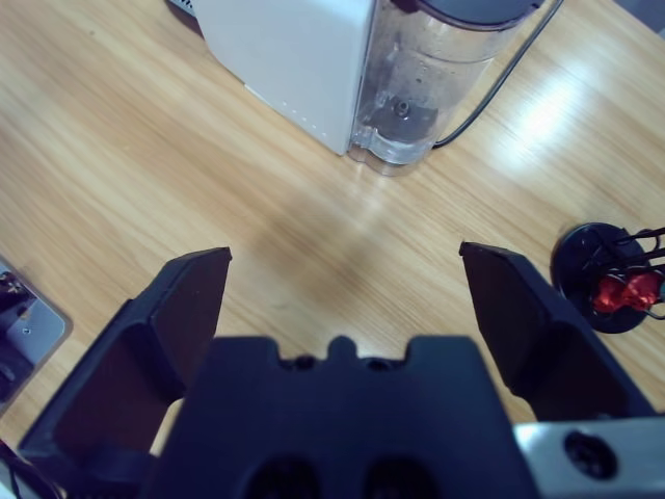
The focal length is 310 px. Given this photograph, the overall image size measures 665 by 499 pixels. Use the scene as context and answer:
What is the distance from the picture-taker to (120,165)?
28.9cm

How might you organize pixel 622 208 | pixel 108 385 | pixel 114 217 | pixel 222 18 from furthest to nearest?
pixel 622 208
pixel 114 217
pixel 222 18
pixel 108 385

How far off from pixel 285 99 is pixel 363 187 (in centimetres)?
10.8

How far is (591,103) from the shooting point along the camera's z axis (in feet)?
1.137

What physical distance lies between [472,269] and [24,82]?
1.491 feet

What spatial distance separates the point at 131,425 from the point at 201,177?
269 mm

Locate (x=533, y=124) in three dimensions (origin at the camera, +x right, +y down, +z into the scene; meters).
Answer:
(0.210, -0.153, 0.335)

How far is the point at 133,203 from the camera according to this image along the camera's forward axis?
284mm

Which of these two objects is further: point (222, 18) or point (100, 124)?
point (100, 124)

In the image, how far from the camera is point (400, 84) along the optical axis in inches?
7.87

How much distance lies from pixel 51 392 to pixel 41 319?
0.200 ft

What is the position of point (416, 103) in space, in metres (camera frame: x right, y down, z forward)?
(0.051, -0.110, 0.211)

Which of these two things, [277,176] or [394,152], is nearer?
[394,152]

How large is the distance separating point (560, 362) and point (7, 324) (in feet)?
1.210

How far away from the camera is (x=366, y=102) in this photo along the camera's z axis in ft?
0.766

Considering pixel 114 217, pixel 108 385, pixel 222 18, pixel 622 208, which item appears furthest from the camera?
pixel 622 208

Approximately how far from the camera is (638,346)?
0.299 metres

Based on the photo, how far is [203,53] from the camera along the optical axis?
319mm

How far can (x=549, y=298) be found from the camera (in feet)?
0.253

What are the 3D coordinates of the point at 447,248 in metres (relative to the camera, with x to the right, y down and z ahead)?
(0.103, -0.015, 0.301)

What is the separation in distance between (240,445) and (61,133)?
0.387 meters

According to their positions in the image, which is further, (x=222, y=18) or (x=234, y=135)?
(x=234, y=135)

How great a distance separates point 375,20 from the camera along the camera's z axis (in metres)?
0.167
